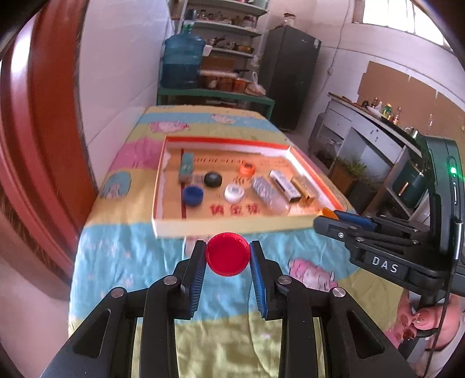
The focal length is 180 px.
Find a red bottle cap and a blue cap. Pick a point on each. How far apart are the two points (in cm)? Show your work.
Red bottle cap: pixel (228, 251), depth ≈ 11.8 cm
Blue cap: pixel (192, 194), depth ≈ 25.3 cm
Offset in the image plane ≈ 6.6 cm
Depth offset = 25.3 − 11.8 = 13.5 cm
Straight-line distance = √(offset in the image plane² + depth offset²) = √(6.6² + 13.5²) = 15.0 cm
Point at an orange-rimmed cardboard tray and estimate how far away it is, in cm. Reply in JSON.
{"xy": [226, 151], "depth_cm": 39.2}
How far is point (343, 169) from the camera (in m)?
1.240
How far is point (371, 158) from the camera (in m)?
1.214
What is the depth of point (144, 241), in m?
0.195
